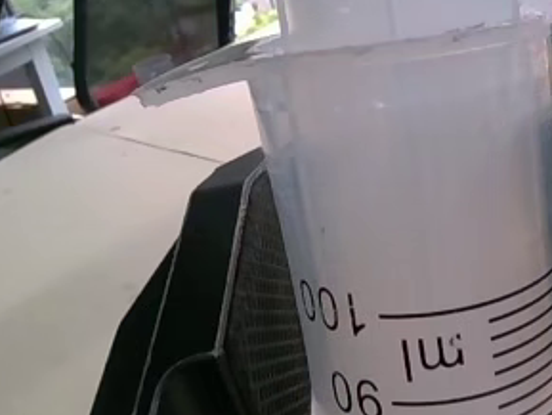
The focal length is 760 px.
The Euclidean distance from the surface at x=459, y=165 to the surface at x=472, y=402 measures 2.6cm.
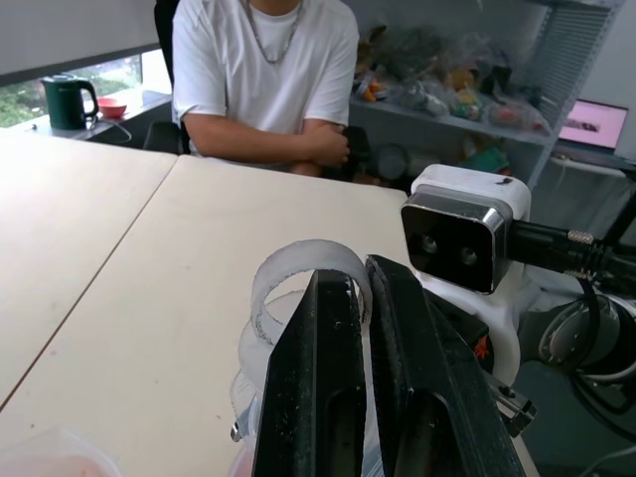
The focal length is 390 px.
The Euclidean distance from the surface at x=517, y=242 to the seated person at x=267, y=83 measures 81.8cm.
